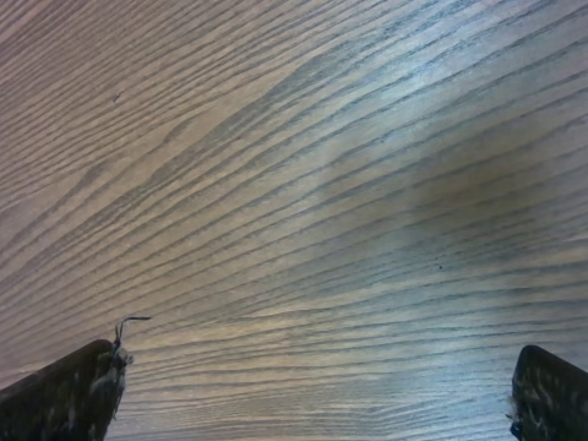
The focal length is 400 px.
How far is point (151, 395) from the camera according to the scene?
29.8cm

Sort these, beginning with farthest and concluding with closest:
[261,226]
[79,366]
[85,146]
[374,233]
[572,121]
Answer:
[85,146]
[261,226]
[374,233]
[572,121]
[79,366]

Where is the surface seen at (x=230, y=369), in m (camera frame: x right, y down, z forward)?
(-0.041, 0.097, 0.263)

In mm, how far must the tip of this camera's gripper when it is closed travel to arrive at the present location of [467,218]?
122

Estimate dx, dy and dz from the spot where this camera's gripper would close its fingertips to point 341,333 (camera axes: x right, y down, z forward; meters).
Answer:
(0.020, 0.030, 0.131)

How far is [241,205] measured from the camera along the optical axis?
229 millimetres

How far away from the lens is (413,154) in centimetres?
18.6

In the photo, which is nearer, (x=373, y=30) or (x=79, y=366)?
(x=79, y=366)

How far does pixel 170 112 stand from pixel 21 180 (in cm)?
13.9

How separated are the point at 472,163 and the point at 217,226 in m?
0.14

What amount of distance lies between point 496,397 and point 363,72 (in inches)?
7.04

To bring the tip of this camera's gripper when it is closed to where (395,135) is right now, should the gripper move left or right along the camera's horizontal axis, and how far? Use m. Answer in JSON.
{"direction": "right", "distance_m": 0.042}

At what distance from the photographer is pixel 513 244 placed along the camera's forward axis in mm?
179

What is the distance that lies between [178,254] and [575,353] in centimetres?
22.4

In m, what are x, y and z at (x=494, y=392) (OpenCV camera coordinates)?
(0.105, 0.090, 0.200)

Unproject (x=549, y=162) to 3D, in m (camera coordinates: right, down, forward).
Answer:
(0.112, -0.025, 0.165)

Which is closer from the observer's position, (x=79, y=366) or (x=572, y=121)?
(x=79, y=366)

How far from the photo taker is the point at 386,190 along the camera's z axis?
19.5 centimetres

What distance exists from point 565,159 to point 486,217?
41 mm

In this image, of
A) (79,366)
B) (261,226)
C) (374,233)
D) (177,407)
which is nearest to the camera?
(79,366)

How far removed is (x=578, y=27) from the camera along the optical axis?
0.491 ft

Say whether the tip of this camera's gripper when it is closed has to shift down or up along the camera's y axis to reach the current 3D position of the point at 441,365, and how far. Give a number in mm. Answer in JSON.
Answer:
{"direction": "down", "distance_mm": 43}

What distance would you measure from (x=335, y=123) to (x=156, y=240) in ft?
0.45

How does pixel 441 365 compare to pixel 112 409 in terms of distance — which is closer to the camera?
pixel 112 409

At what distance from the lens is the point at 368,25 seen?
18.0cm

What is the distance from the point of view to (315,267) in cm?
22.1

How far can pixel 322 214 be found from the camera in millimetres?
212
